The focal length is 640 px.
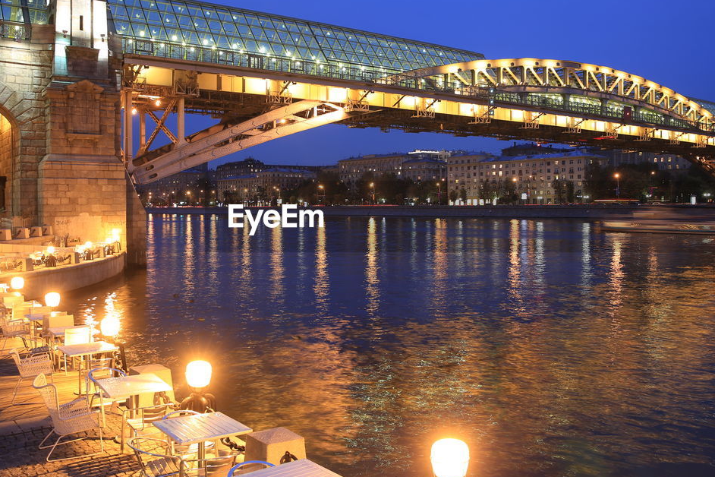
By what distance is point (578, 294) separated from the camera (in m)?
21.0

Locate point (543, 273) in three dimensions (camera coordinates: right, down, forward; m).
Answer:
(7.85, 1.45, 27.12)

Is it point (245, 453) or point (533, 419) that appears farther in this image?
point (533, 419)

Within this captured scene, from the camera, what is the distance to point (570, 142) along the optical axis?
2268 inches

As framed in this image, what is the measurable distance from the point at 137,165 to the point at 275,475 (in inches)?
1074

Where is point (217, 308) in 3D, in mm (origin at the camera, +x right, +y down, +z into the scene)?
(-4023, 2009, 18337)

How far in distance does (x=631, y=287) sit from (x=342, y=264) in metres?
13.3

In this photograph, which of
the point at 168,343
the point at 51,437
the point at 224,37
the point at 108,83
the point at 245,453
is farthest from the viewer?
the point at 224,37

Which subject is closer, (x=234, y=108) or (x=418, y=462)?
(x=418, y=462)

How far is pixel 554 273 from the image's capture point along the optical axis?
2682 centimetres

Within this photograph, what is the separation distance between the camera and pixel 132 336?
14290 mm

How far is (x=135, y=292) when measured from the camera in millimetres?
21108

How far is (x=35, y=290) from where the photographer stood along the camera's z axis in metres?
17.6

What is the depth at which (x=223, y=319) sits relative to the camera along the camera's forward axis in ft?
54.6

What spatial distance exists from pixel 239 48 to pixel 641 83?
39011mm

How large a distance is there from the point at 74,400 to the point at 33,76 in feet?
70.6

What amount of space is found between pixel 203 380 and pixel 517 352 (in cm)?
838

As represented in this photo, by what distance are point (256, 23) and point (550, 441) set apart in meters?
31.7

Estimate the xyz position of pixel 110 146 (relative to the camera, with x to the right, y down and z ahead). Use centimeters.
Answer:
(-960, -359, 2455)

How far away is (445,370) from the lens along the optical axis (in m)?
11.5

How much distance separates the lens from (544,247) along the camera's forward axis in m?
42.1

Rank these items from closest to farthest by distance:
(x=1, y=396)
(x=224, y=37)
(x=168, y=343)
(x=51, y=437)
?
(x=51, y=437), (x=1, y=396), (x=168, y=343), (x=224, y=37)

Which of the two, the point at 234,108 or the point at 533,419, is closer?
the point at 533,419
